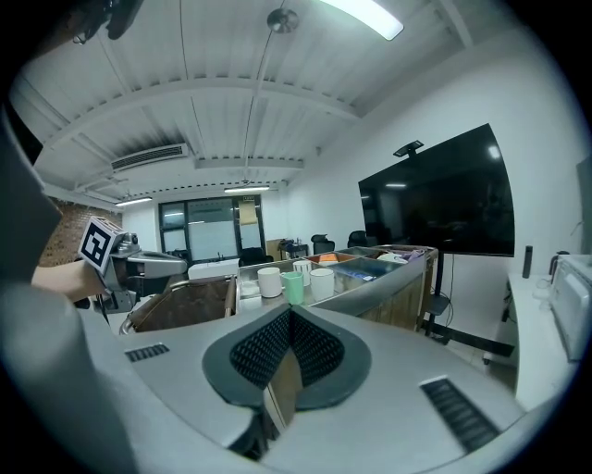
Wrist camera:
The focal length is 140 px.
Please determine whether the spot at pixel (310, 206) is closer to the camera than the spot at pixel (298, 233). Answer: Yes
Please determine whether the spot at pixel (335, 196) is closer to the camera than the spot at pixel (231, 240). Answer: Yes
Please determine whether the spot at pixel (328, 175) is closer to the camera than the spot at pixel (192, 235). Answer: Yes
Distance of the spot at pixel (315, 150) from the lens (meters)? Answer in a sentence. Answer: The distance between the lens and the spot at pixel (315, 150) is 2.59 meters.
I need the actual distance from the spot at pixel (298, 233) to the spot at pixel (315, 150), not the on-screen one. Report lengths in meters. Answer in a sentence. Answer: The distance of the spot at pixel (298, 233) from the spot at pixel (315, 150) is about 2.15 meters.
